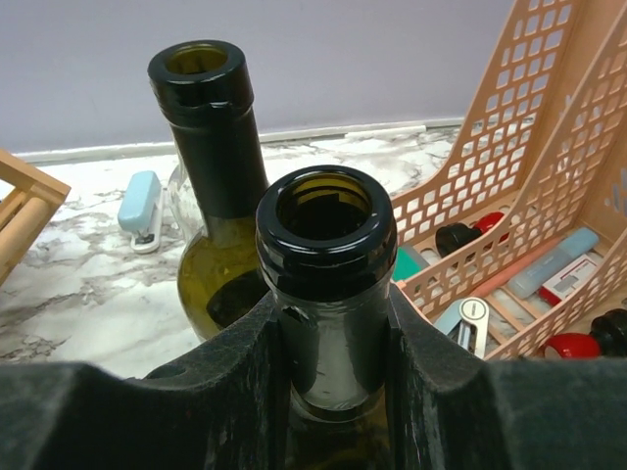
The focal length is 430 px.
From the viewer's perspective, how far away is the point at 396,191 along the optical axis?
1.715 ft

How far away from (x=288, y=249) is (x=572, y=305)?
0.320 metres

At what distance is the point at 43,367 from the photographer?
0.124 ft

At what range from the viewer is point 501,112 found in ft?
1.253

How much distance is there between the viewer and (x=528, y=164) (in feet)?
1.530

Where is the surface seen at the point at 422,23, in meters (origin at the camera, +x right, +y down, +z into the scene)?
(0.140, -0.272, 0.531)

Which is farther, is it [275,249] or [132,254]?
[132,254]

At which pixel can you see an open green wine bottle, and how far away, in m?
[326, 245], 0.076 m

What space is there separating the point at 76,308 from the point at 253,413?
41.6 centimetres

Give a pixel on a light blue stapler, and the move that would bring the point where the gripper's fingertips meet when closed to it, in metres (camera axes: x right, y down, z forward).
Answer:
(140,211), offset (-0.188, -0.045, 0.311)

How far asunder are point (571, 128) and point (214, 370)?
1.124ft

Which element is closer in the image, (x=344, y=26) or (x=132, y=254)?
(x=132, y=254)

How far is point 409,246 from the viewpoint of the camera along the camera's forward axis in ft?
1.404

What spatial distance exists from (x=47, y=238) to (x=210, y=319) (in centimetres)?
40.9

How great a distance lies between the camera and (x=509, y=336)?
0.370m

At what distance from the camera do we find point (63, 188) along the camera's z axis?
1.034 ft

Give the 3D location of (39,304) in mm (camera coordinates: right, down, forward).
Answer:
(-271, 69, 449)

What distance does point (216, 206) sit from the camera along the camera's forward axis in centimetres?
16.5

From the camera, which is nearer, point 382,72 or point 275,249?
point 275,249
